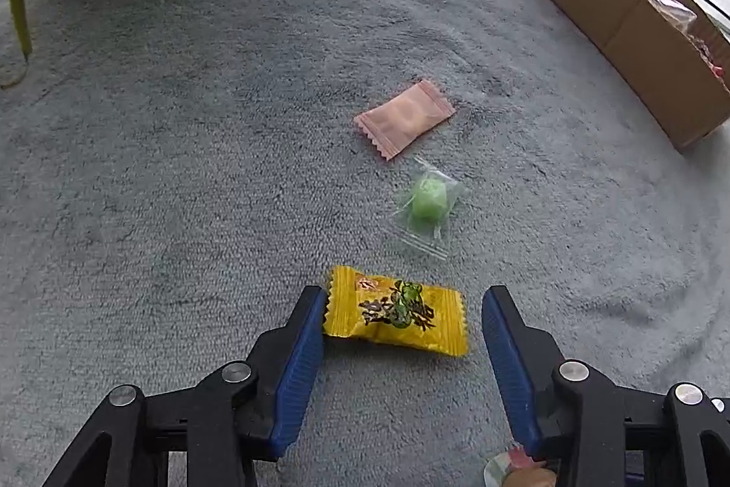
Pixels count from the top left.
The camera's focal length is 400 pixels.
From the pink packet at pixel (420, 108), how far is the yellow snack packet at pixel (384, 310)?
A: 16.5 centimetres B: 5.1 centimetres C: 9.1 centimetres D: 2.8 centimetres
Answer: C
Which of the yellow snack packet at pixel (384, 310) and the pink packet at pixel (420, 108) is at the front, depth-wise?
A: the yellow snack packet B: the pink packet
Answer: A
Grasp planning: width of the pink packet at pixel (420, 108)?
A: 3.2 centimetres B: 2.0 centimetres
Answer: B
